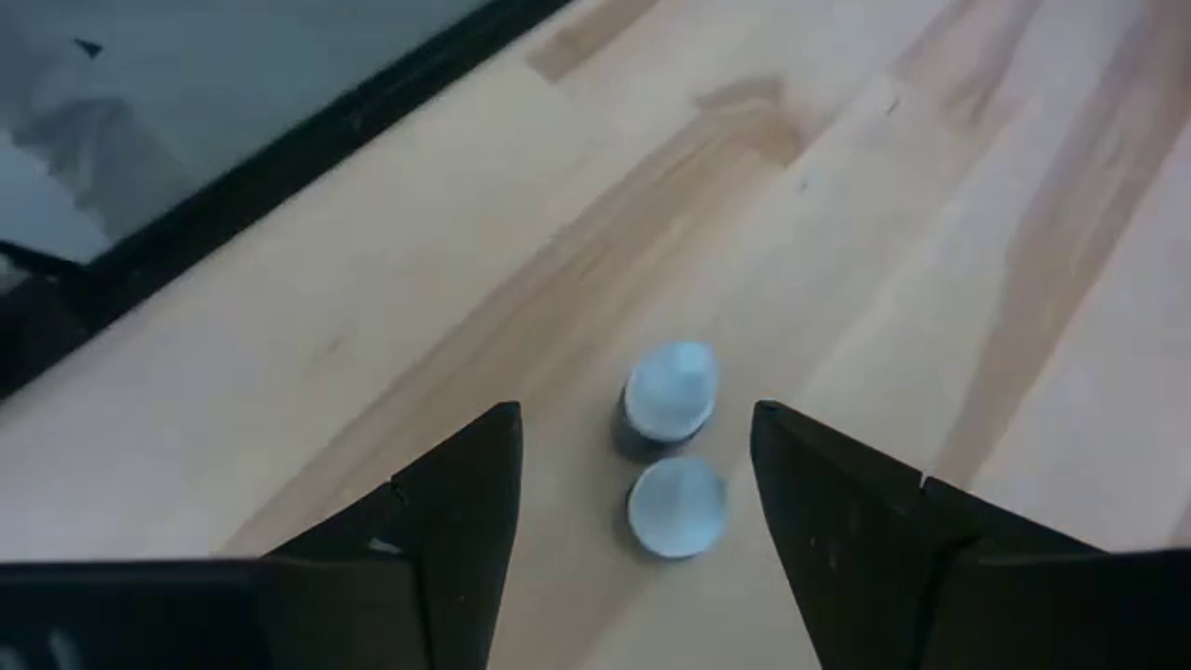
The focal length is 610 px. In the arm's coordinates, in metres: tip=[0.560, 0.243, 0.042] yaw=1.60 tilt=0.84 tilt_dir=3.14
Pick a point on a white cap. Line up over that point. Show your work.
White cap: at (676, 375)
Spot straight below the gripper: (630, 487)
Offset right in the image ≈ 0.005 m
Offset up in the image ≈ 0.012 m
Image right, in the arm's axes = (cos(yaw), sin(yaw)) = (cos(1.60), sin(1.60)) = (-0.029, 1.000)
Image up, in the arm's axes = (-sin(yaw), cos(yaw)) = (-1.000, -0.029)
Move = offset right · image right + offset up · image up = 0.005 · (-0.029, 1.000) + 0.012 · (-1.000, -0.029) = (-0.012, 0.005) m
Goal = tip + move = (0.560, 0.243) + (-0.012, 0.005) = (0.548, 0.248) m
Length of the move = √((-0.012)² + 0.005²) = 0.013 m
Already lined up (within 0.02 m)? 0.013 < 0.02, so yes
